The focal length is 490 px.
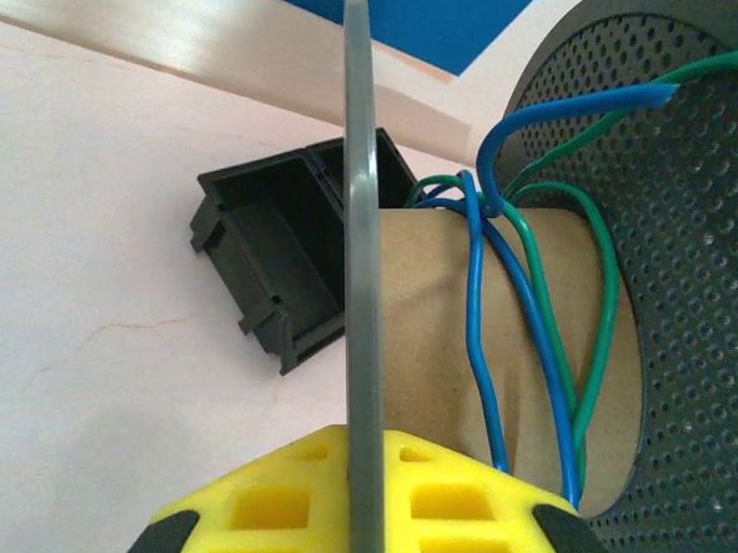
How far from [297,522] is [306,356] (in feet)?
1.25

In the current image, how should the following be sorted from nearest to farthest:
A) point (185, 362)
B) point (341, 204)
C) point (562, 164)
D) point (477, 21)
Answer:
point (562, 164)
point (185, 362)
point (341, 204)
point (477, 21)

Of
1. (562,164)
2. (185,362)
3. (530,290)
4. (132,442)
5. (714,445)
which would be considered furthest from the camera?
(185,362)

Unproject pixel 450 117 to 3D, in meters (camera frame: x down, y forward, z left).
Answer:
(-0.216, 0.670, -0.110)

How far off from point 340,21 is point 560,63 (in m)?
0.43

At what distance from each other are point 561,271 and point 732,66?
0.05 m

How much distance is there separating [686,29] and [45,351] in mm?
418

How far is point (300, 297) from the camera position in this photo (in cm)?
50.0

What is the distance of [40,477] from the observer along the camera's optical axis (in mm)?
331

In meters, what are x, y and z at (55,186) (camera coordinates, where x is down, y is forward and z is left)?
(-0.077, 0.413, 0.270)

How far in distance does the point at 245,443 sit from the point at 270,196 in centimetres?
24.9

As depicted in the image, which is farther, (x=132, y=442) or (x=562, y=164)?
(x=132, y=442)

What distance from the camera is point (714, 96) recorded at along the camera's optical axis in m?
0.09

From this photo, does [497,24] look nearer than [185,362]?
No

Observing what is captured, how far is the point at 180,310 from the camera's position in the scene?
16.93 inches

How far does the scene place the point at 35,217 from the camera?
39.5cm

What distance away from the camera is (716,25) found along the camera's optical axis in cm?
9.3

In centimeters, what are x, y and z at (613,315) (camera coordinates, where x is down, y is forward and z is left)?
(0.9, 11.4, -5.6)

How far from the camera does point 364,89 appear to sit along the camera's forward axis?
2.52 inches

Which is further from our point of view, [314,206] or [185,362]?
[314,206]

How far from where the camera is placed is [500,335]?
11.3cm

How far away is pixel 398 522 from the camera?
62 mm

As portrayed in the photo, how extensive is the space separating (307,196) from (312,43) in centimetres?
17.8
